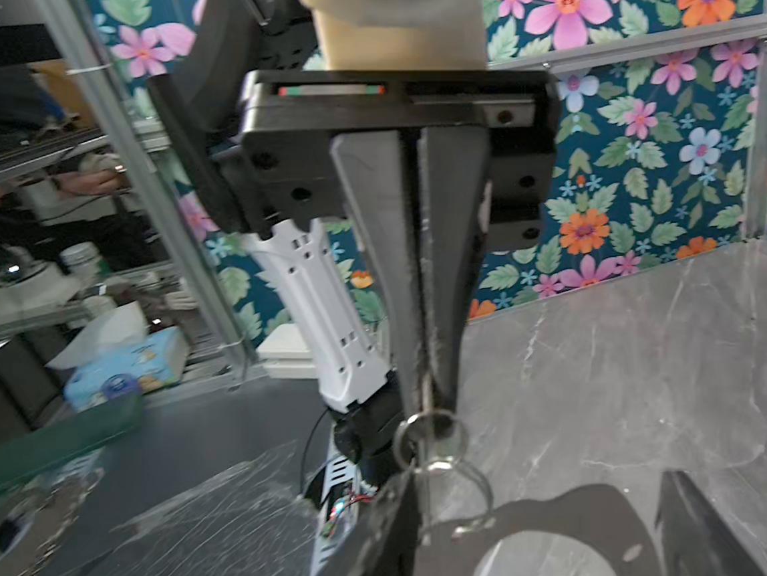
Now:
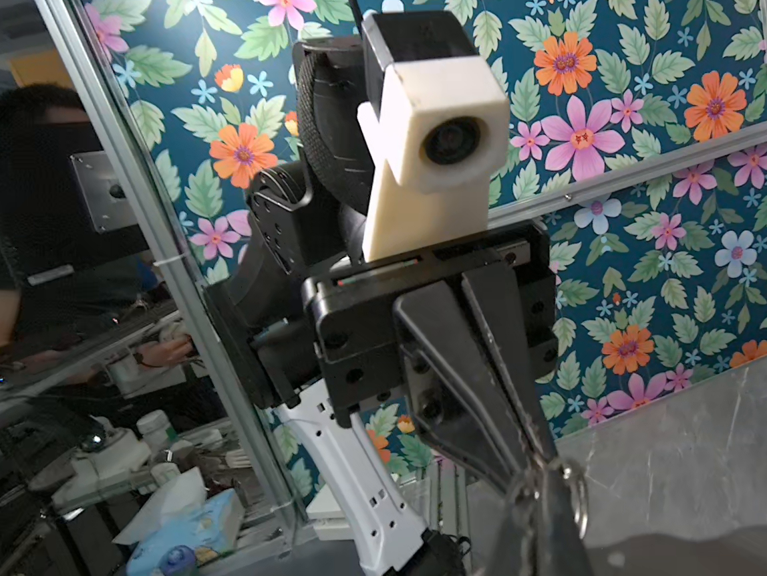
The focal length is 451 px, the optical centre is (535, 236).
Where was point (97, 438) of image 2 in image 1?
[14, 268]
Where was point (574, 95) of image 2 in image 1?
out of view
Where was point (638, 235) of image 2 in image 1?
[610, 119]
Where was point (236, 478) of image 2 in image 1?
[179, 318]
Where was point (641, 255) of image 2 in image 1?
[611, 140]
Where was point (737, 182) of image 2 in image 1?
[715, 77]
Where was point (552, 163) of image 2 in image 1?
[533, 25]
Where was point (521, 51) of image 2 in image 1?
out of view
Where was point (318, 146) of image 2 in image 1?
moved
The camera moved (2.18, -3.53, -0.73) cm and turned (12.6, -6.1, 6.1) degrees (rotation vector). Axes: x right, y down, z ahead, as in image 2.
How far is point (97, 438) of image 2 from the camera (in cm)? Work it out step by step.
In image 1: (14, 268)
Lens distortion: small, but non-square pixels can throw off triangulation
Depth ≈ 103.2 cm
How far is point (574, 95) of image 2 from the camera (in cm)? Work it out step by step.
In image 1: out of view, so can't triangulate
Depth ≈ 75.6 cm
